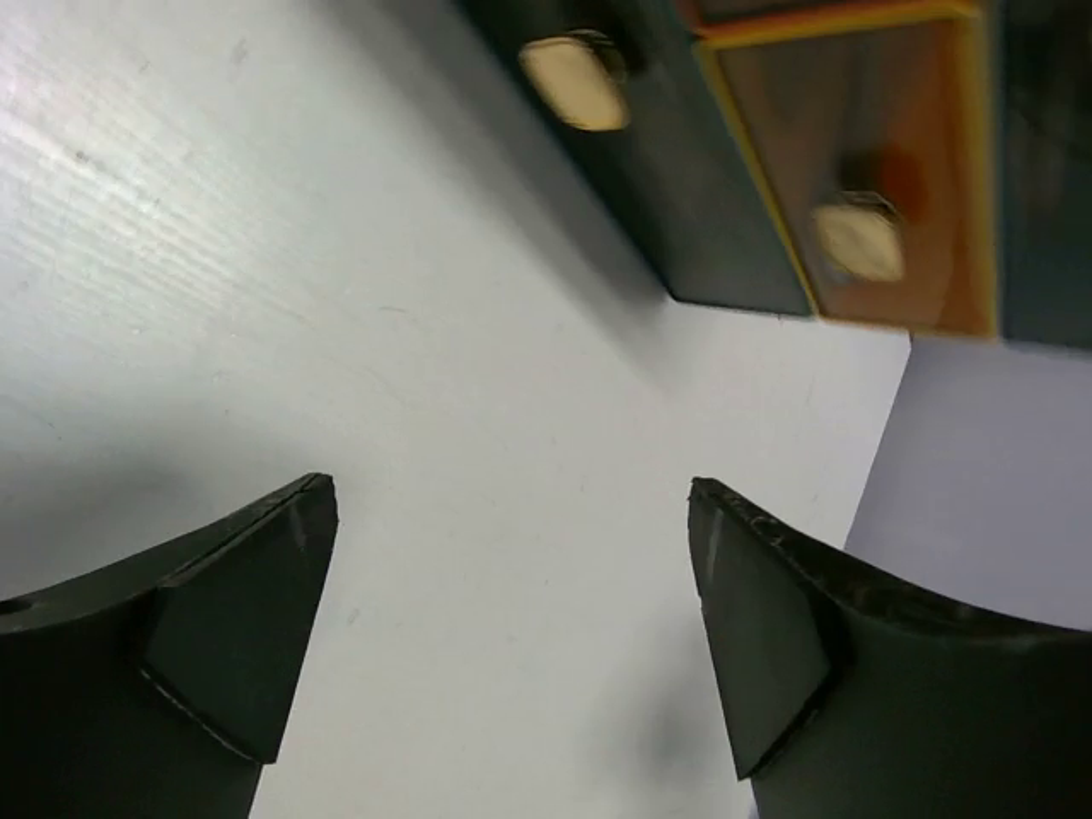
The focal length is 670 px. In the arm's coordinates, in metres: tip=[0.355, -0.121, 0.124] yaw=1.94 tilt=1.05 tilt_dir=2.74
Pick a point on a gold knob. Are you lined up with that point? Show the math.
Gold knob: at (574, 69)
Spot straight below the gripper: (269, 424)
Offset right in the image ≈ 0.078 m
Offset up in the image ≈ 0.111 m
Image right, in the arm's axes = (cos(yaw), sin(yaw)) = (cos(1.94), sin(1.94)) = (-0.361, 0.933)
Image up, in the arm's axes = (-sin(yaw), cos(yaw)) = (-0.933, -0.361)
Move = offset right * image right + offset up * image up = 0.078 * (-0.361, 0.933) + 0.111 * (-0.933, -0.361) = (-0.132, 0.033) m
Target = tip + move = (0.355, -0.121) + (-0.132, 0.033) = (0.223, -0.088) m
Length of the move = sqrt((-0.132)^2 + 0.033^2) = 0.136 m
Lined up (within 0.02 m)? 0.136 >= 0.02, so no
